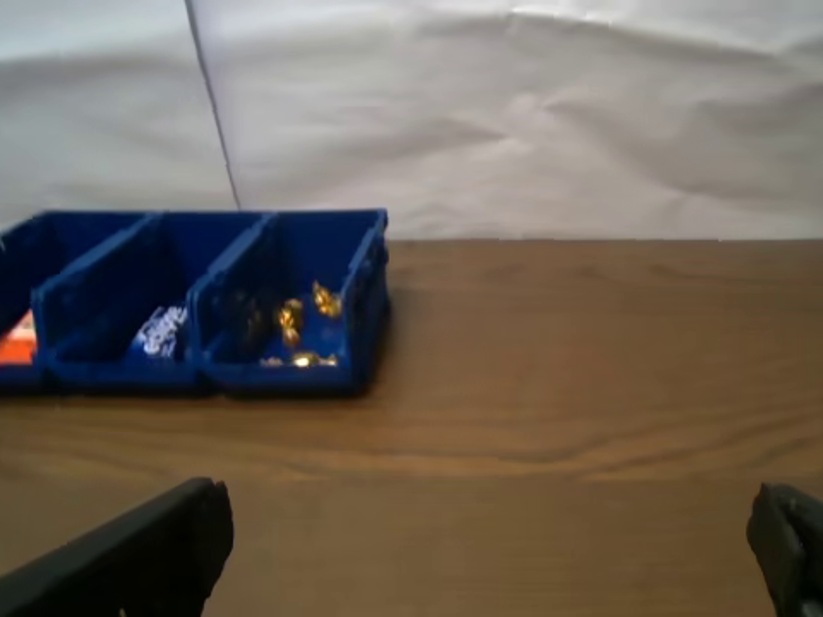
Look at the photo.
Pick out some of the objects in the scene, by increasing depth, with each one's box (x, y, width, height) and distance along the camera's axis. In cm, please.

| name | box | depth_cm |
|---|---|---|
| blue plastic bin | [36, 213, 233, 178] | 38.2 |
| blue candy packet | [127, 305, 60, 55] | 39.7 |
| gold wrapped candy | [291, 351, 47, 17] | 40.3 |
| gold wrapped candy | [312, 281, 29, 38] | 47.1 |
| blue plastic bin | [194, 209, 195, 185] | 47.4 |

